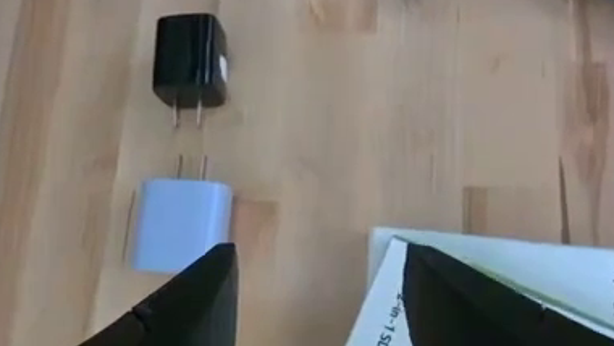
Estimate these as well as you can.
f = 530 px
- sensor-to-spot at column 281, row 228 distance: 10.1 inches
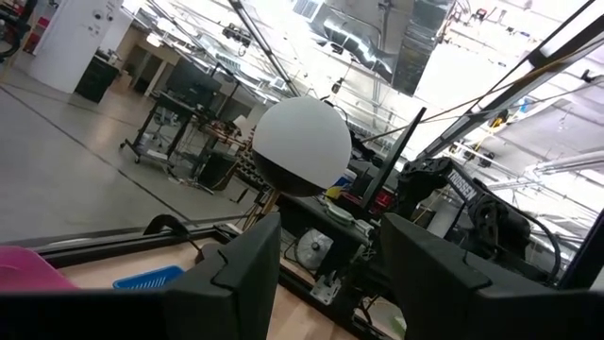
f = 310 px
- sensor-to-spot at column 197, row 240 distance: 27.3 inches
